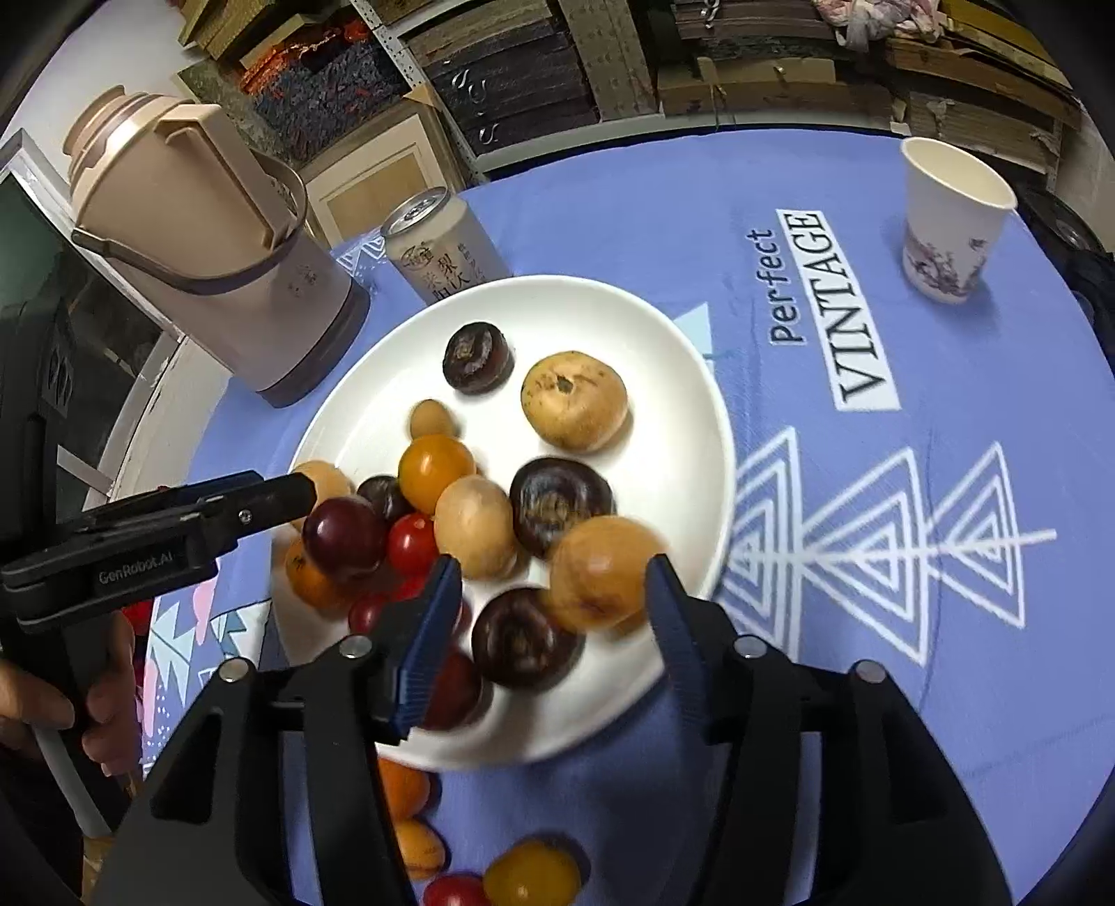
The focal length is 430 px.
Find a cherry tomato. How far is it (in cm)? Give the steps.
Position in the image: (412, 548)
Endpoints: (412, 513), (412, 575)
Span in the image = 575 - 513 = 62 px
Real span ≈ 2.8 cm
Depth = focal length · real span / span in the image = 430 · 2.8 / 62 = 19.4 cm
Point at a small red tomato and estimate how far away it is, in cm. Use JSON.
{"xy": [366, 608], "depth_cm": 17.9}
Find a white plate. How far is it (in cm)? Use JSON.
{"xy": [671, 473], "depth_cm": 17.6}
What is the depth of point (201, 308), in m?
0.246
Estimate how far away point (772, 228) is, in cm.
23.2
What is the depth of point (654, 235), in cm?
26.7
